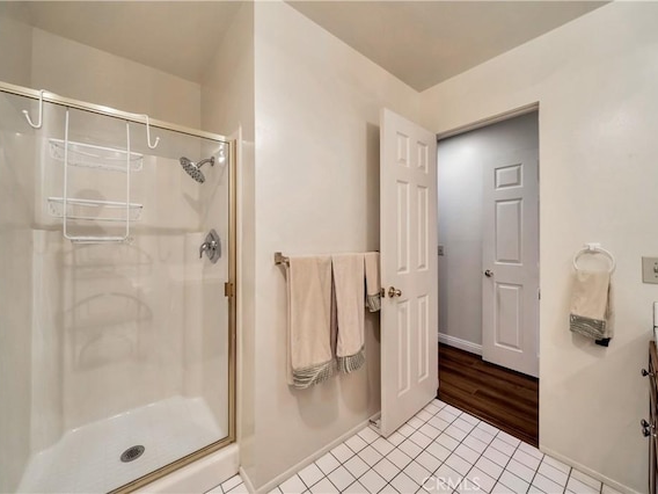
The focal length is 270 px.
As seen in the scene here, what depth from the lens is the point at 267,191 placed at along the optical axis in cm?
129

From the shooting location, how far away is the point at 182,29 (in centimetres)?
151

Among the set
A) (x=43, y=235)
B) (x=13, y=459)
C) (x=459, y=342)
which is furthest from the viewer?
(x=459, y=342)

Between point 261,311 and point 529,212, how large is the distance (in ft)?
8.09

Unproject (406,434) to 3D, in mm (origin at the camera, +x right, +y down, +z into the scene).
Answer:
(474, 1170, 1717)

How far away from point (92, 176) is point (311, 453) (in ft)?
6.75

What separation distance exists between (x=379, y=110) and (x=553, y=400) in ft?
6.60

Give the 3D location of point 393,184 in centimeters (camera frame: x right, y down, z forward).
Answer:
(38, -37, 165)

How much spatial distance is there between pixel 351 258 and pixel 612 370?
4.56ft

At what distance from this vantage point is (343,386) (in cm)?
164

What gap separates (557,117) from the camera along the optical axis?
5.01ft

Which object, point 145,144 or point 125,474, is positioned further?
point 145,144

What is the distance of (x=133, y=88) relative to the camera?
1766mm

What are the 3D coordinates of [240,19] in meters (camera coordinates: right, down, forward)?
(-0.46, -1.17, 1.38)

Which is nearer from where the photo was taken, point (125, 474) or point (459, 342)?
point (125, 474)

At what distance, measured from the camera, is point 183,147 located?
1599 millimetres

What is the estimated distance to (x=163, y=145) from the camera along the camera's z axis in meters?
1.60

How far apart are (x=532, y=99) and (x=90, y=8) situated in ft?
7.96

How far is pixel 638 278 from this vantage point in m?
1.32

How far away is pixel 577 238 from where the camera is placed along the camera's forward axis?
57.9 inches

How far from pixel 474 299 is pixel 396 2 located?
103 inches

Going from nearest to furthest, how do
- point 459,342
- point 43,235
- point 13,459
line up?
1. point 13,459
2. point 43,235
3. point 459,342

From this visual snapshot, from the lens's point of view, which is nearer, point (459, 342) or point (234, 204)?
point (234, 204)
